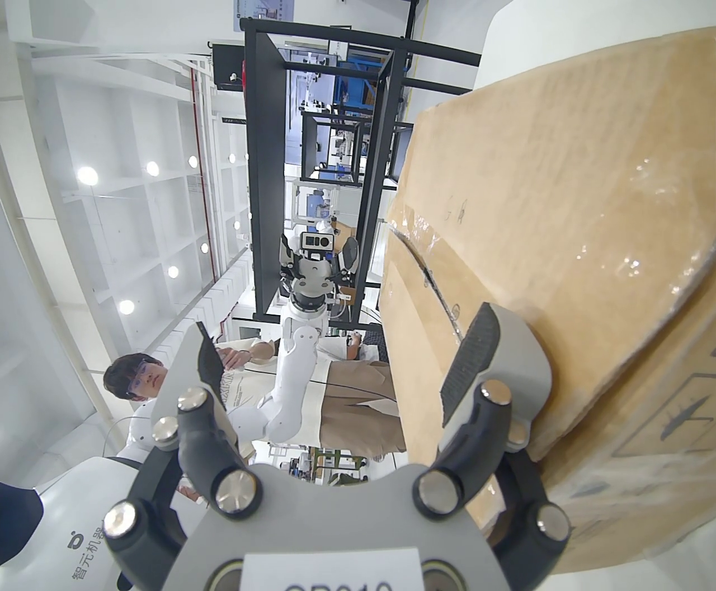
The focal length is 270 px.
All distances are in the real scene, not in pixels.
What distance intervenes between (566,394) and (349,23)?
4.278m

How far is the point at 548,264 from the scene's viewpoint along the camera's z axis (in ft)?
0.267

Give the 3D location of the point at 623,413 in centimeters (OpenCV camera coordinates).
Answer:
(7.0, 3.2, 6.5)

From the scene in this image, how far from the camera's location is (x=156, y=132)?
415.7 centimetres

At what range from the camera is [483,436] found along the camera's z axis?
0.063 metres

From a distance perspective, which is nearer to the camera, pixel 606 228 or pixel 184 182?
pixel 606 228

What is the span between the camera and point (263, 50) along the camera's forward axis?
624 mm

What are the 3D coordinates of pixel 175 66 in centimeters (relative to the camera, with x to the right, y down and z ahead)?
(-272.5, -343.5, 391.4)

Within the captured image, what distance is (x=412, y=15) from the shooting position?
2.944 m

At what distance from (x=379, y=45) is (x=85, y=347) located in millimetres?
4637

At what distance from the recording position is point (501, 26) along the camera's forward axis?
40.0 centimetres

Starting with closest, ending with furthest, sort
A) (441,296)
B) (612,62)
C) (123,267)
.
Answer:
(612,62), (441,296), (123,267)

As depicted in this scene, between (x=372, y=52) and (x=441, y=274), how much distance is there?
4023mm

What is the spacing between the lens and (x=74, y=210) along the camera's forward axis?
323.7 cm

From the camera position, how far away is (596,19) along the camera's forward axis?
223 millimetres

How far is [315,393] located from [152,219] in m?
4.748

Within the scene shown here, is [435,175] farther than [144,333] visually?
No

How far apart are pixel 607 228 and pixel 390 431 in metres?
0.943

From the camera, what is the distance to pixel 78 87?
3.074 meters

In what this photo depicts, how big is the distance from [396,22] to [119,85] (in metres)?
3.768

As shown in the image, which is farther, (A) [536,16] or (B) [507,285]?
(A) [536,16]

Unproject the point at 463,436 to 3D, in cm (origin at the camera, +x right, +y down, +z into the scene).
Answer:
(2.7, 3.6, 6.5)

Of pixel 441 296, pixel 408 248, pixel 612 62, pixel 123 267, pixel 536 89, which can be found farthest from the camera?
pixel 123 267
